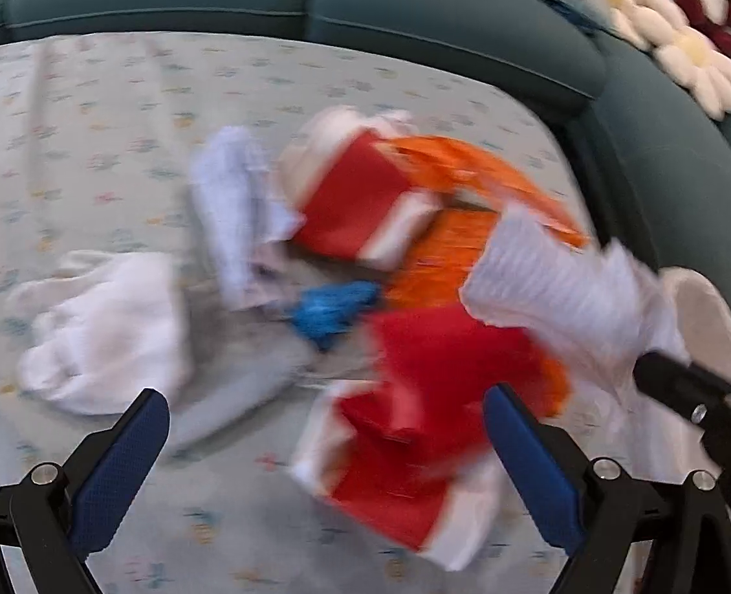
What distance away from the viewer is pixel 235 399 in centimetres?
18.0

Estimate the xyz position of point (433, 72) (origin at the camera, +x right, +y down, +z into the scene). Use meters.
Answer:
(0.077, -0.233, 0.366)

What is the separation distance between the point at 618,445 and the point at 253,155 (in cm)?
30.8

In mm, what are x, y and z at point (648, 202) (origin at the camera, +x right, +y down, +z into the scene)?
(552, -167, 609)

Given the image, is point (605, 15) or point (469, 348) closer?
point (469, 348)

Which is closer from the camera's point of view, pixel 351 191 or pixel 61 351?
pixel 61 351

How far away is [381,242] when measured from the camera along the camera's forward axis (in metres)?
0.214

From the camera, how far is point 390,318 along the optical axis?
0.451 ft

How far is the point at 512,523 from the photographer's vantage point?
0.639ft

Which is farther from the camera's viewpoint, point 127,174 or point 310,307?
point 127,174

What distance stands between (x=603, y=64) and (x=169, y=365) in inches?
42.36

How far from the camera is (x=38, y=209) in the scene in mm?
195

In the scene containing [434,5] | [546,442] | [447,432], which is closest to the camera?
[546,442]

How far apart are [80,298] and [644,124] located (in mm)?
961

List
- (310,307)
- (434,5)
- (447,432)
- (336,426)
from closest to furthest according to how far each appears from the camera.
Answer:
(447,432) → (336,426) → (310,307) → (434,5)

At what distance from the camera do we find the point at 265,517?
0.167 m

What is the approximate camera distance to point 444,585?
0.171 m

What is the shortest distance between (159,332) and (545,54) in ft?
2.981

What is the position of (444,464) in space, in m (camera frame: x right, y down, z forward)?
(0.031, 0.063, 0.139)

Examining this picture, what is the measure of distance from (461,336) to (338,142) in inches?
5.28

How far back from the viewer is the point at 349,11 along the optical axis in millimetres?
610

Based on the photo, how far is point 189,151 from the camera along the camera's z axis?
24.5cm

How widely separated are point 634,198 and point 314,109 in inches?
26.67
